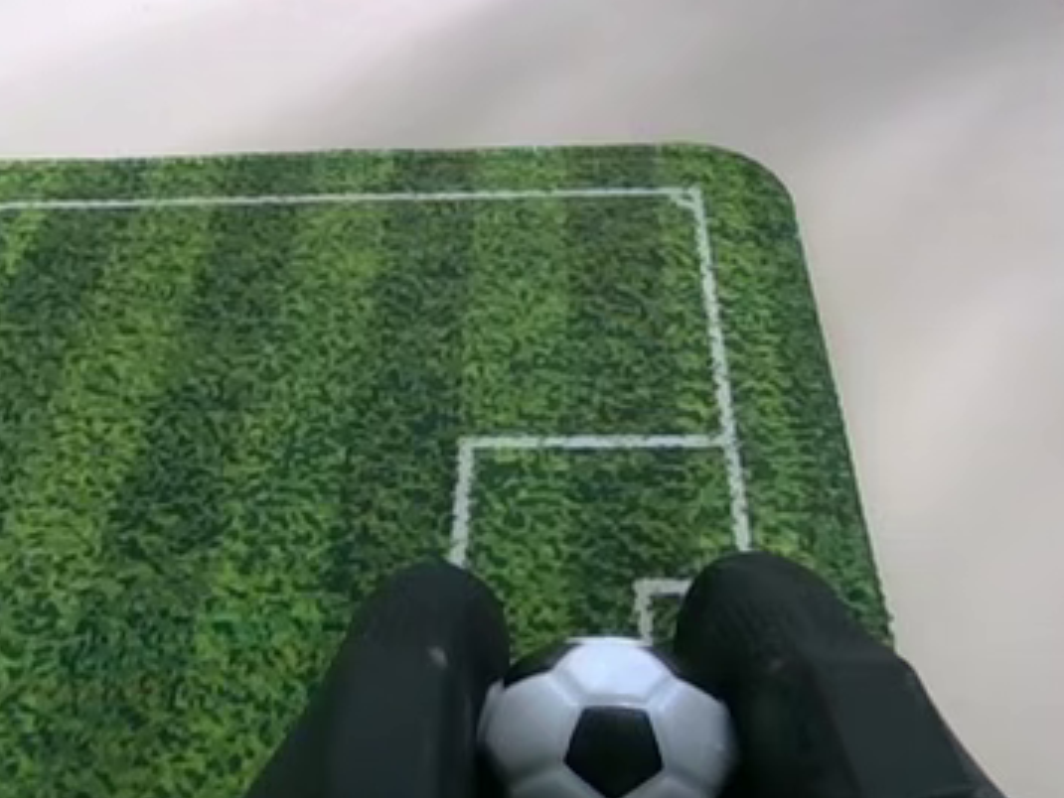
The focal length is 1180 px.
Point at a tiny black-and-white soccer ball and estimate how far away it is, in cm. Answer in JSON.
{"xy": [606, 775], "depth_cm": 7.7}
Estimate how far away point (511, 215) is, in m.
0.165
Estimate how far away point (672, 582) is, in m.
0.119
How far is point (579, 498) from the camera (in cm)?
12.7
